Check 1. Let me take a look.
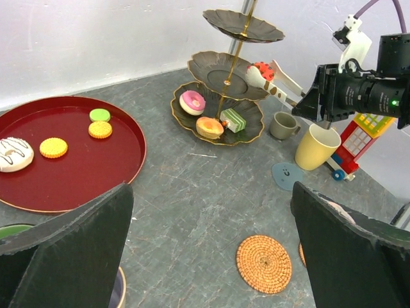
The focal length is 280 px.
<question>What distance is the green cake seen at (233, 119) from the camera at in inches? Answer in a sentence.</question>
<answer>The green cake seen at (233, 119) has a depth from the camera of 27.9in.</answer>
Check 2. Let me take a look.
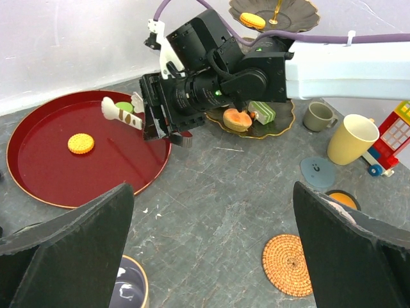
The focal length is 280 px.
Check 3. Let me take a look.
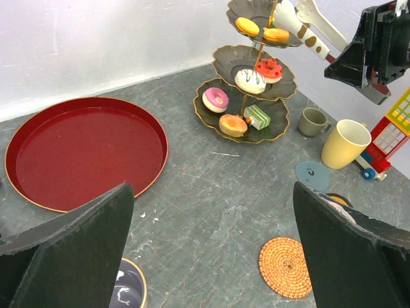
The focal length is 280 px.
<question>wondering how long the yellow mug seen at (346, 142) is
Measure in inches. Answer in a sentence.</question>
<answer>The length of the yellow mug seen at (346, 142) is about 4.8in.</answer>
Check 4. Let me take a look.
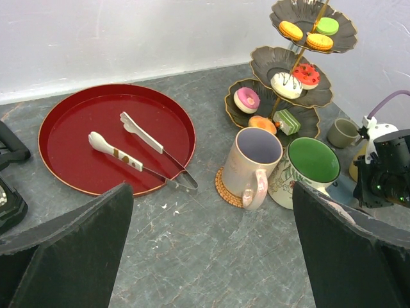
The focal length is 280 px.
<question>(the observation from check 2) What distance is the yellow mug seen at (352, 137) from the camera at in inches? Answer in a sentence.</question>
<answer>In camera coordinates, the yellow mug seen at (352, 137) has a depth of 22.9in.</answer>
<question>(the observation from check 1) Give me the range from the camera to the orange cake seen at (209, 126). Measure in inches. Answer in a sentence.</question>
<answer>The z-distance from the camera to the orange cake seen at (209, 126) is 25.4in.</answer>
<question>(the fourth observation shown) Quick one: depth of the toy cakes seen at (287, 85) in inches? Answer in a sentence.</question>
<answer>The estimated depth of the toy cakes seen at (287, 85) from the camera is 22.1in.</answer>
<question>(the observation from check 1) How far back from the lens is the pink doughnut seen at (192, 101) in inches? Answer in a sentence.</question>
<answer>The pink doughnut seen at (192, 101) lies at roughly 27.4in from the camera.</answer>
